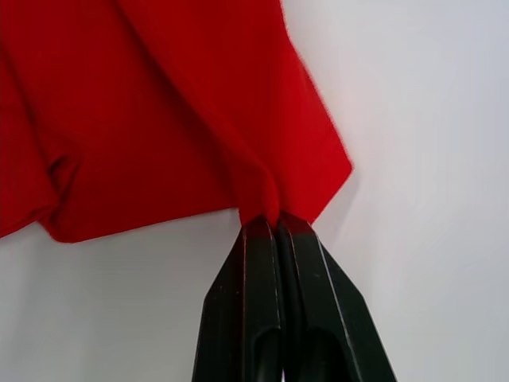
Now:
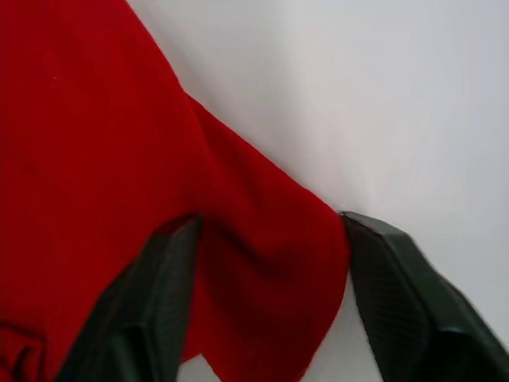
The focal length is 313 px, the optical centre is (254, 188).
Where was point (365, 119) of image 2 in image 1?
[389, 81]
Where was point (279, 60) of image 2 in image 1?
[345, 14]
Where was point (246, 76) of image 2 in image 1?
[318, 15]
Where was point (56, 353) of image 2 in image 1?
[74, 172]
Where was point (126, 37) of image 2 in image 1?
out of view
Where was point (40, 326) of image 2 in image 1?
[68, 144]
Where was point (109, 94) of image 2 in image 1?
out of view
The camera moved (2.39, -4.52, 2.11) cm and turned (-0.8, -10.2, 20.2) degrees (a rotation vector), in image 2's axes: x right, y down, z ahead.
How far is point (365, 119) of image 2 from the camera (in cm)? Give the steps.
Match in image 1: (389, 81)
Lens distortion: small
With the camera's turn undone = (389, 81) rotated by (0.8, 10.2, -20.2) degrees = (408, 12)
Disparity in y = 12 - 119 = -107 px
Pixels from centre = 12 - 188 = -176 px
Depth = (focal length · move down - pixels from centre · move ahead) / disparity = (313 · (-4.52) - (-176) · 2.11) / (-107) = (-1414.76 - (-371.36)) / (-107) = -1043.4 / (-107) = 9.8 cm
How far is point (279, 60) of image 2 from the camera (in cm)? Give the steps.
Match in image 1: (345, 14)
Lens distortion: small
With the camera's turn undone = (345, 14) rotated by (0.8, 10.2, -20.2) degrees = (336, -33)
Disparity in y = -33 - 60 = -93 px
Pixels from centre = -33 - 188 = -221 px
Depth = (focal length · move down - pixels from centre · move ahead) / disparity = (313 · (-4.52) - (-221) · 2.11) / (-93) = (-1414.76 - (-466.31)) / (-93) = -948.45 / (-93) = 10.2 cm
